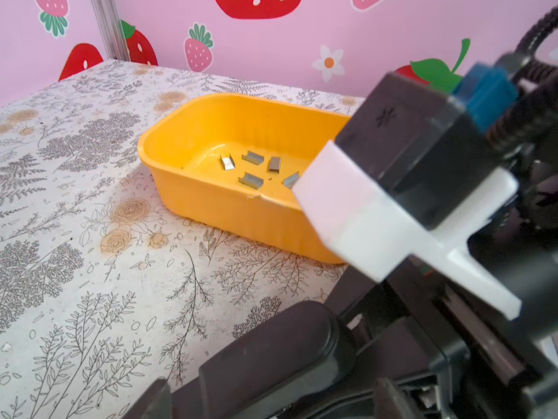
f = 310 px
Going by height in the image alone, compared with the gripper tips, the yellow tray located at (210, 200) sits higher.
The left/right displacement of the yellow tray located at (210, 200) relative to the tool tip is 2.1 inches to the left.
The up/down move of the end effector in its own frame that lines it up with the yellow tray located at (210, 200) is 0.9 inches down.
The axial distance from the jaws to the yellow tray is 7.4 inches.
